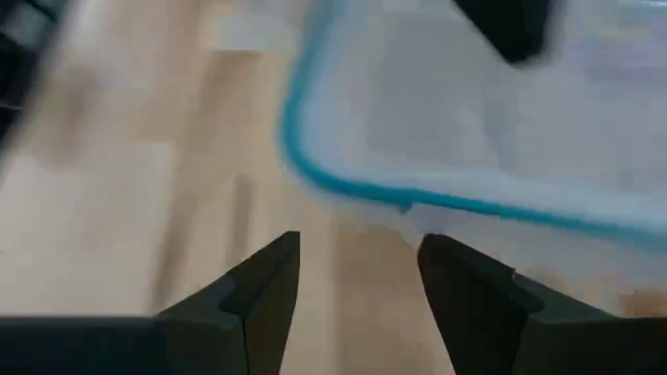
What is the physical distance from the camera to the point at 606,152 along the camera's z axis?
7.41 inches

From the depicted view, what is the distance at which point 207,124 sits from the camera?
7.83 inches

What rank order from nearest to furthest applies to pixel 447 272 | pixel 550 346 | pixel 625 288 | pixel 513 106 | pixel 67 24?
pixel 550 346, pixel 447 272, pixel 625 288, pixel 513 106, pixel 67 24

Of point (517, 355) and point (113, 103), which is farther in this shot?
point (113, 103)

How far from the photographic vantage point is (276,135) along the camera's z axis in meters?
0.196

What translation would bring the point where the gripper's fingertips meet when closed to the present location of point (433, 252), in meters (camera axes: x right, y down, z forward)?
(0.018, 0.000, -0.016)

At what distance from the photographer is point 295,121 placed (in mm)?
199

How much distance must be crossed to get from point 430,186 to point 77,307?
0.595 ft

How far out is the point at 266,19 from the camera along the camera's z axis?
0.778 feet

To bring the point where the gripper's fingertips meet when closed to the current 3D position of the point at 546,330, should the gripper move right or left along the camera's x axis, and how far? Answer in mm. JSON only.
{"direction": "right", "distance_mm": 24}

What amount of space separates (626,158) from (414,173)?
4.73 inches

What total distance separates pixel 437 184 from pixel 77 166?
0.198 m

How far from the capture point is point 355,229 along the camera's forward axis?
0.172m

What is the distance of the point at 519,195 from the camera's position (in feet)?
0.583

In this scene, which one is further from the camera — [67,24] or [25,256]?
[67,24]

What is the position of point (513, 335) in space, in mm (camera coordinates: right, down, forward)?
(33, 27, 61)

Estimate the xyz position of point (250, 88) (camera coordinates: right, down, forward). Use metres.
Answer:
(-0.050, -0.061, 0.211)

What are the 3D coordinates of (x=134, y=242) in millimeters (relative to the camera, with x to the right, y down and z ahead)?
(-98, 28, 168)

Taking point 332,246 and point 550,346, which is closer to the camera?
point 550,346

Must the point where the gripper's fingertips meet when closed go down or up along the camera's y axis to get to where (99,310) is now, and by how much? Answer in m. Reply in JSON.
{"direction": "down", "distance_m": 0.039}

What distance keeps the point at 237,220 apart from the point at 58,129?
124mm

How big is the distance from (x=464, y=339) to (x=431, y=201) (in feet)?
0.348

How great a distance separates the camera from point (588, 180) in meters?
0.181

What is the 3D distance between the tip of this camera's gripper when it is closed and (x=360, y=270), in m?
0.058

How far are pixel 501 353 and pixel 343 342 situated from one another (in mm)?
96

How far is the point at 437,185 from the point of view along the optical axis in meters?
0.181

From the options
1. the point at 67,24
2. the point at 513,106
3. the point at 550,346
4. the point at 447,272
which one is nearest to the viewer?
the point at 550,346
